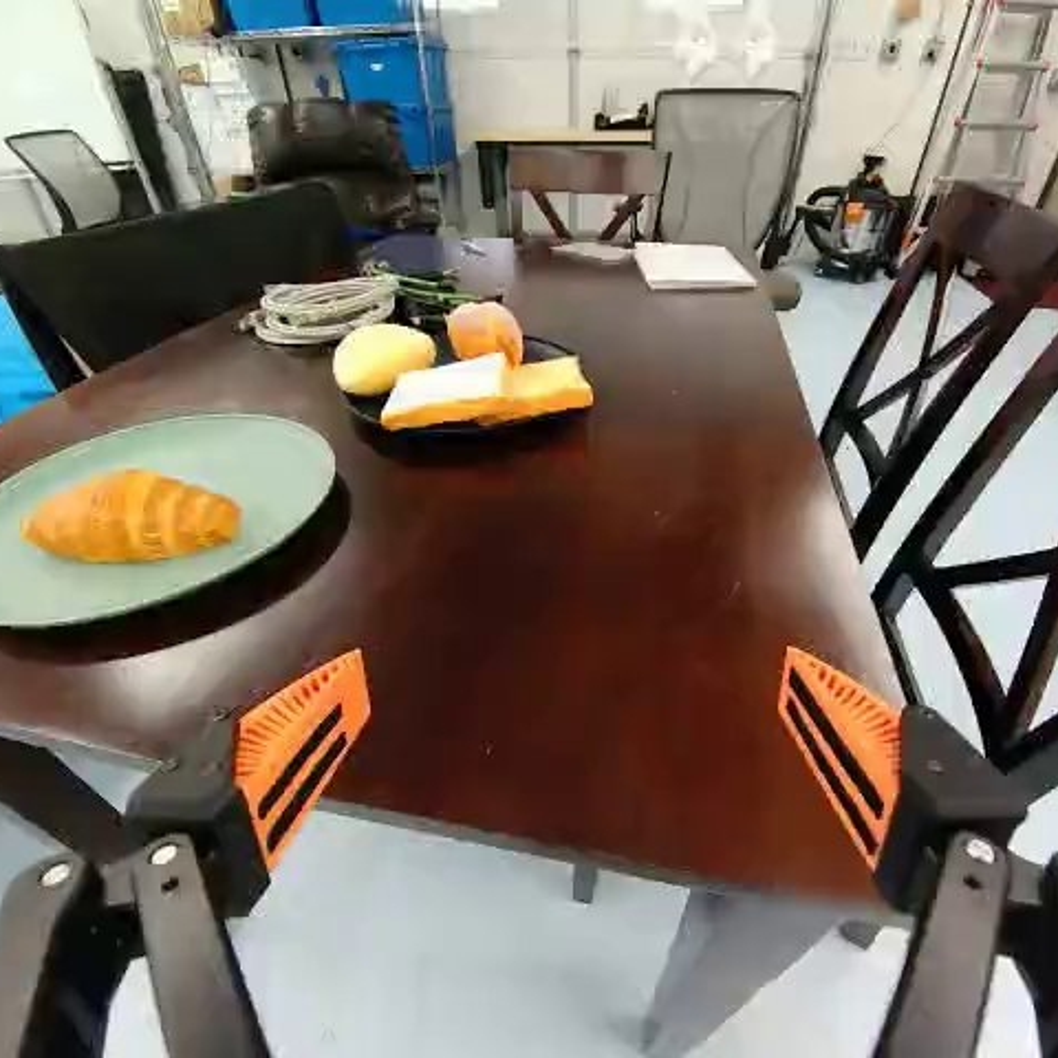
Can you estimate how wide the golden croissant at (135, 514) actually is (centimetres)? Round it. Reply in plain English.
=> To grasp the golden croissant at (135, 514), the gripper must open about 6 cm.
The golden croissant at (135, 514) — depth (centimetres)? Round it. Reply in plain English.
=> The golden croissant at (135, 514) lies at roughly 33 cm from the camera.
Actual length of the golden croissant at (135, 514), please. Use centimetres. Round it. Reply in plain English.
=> The object referred to as the golden croissant at (135, 514) is roughly 14 cm long.
